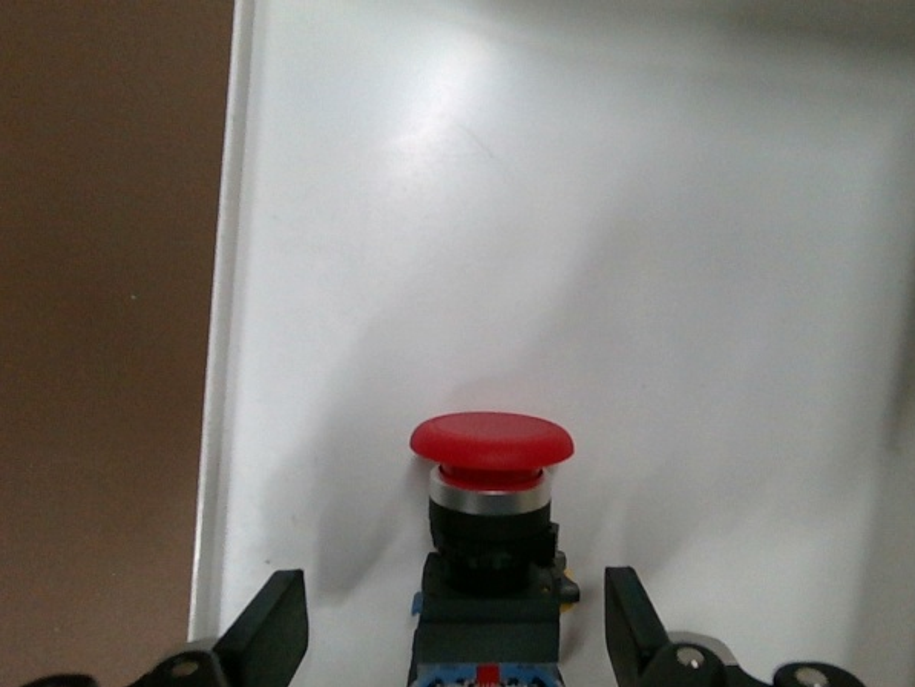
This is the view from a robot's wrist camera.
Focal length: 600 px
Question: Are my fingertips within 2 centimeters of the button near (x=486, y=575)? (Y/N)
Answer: N.

